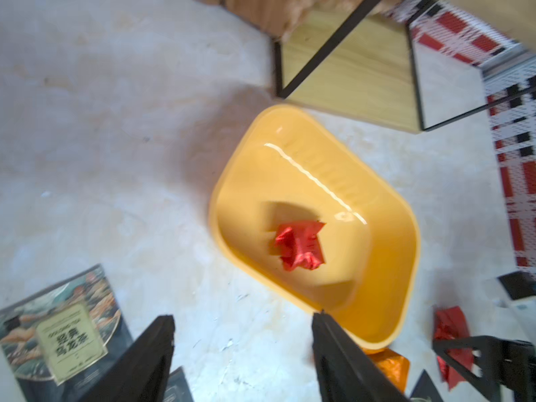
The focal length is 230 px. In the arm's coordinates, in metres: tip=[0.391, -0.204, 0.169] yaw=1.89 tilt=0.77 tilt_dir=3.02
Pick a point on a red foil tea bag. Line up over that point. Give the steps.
Red foil tea bag: pixel (297, 242)
Where the gripper would land: (186, 281)
Error right in the picture ≈ 0.115 m
Error up in the picture ≈ 0.037 m
Picture right, in the arm's axes = (cos(yaw), sin(yaw)) = (cos(1.89), sin(1.89)) = (-0.314, 0.949)
Picture up, in the arm's axes = (-sin(yaw), cos(yaw)) = (-0.949, -0.314)
Move = error right × picture right + error up × picture up = 0.115 × (-0.314, 0.949) + 0.037 × (-0.949, -0.314) = (-0.071, 0.098) m
Target = tip + move = (0.391, -0.204) + (-0.071, 0.098) = (0.320, -0.106) m
Distance to move = √((-0.071)² + 0.098²) = 0.121 m
Lined up before the move (within 0.02 m)? 0.121 ≥ 0.02, so no
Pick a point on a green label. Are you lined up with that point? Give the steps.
Green label: pixel (68, 334)
Where the gripper would land: (186, 281)
Error right in the picture ≈ -0.097 m
Error up in the picture ≈ -0.035 m
Picture right, in the arm's axes = (cos(yaw), sin(yaw)) = (cos(1.89), sin(1.89)) = (-0.314, 0.949)
Picture up, in the arm's axes = (-sin(yaw), cos(yaw)) = (-0.949, -0.314)
Move = error right × picture right + error up × picture up = -0.097 × (-0.314, 0.949) + (-0.035) × (-0.949, -0.314) = (0.064, -0.081) m
Target = tip + move = (0.391, -0.204) + (0.064, -0.081) = (0.455, -0.285) m
Distance to move = √(0.064² + (-0.081)²) = 0.103 m
Lined up (within 0.02 m)? 0.103 ≥ 0.02, so no
